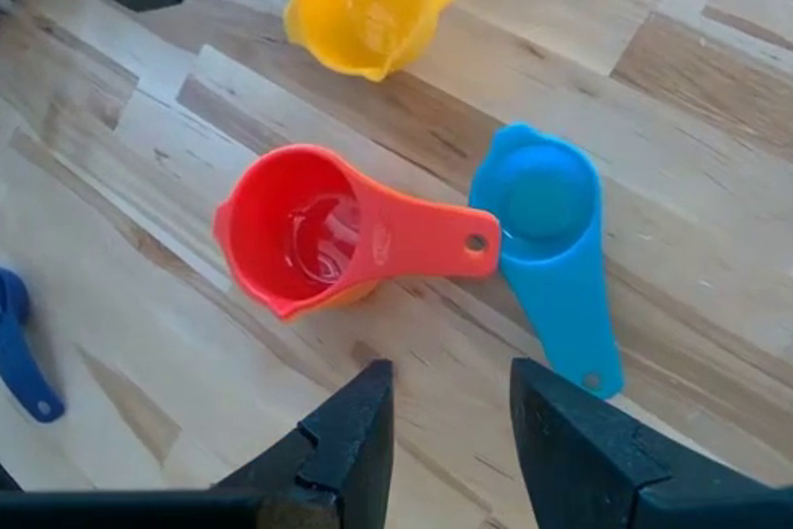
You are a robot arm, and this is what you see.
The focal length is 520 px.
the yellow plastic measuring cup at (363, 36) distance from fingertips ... 267 mm
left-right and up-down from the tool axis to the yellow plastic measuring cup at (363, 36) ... left 39 mm, then up 90 mm
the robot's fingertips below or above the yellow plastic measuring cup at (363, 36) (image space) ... below
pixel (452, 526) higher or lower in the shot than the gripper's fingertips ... lower
